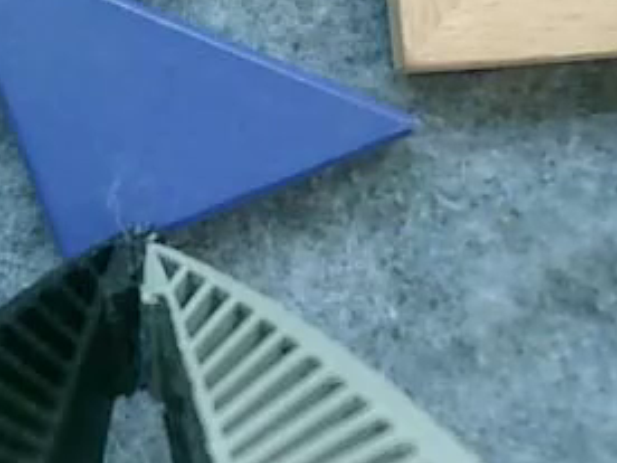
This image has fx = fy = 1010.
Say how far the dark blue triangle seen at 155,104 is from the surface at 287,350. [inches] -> My estimate is 1.4 inches.
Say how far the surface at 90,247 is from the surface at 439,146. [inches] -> My estimate is 1.8 inches.
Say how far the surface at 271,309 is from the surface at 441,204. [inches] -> My estimate is 1.3 inches.
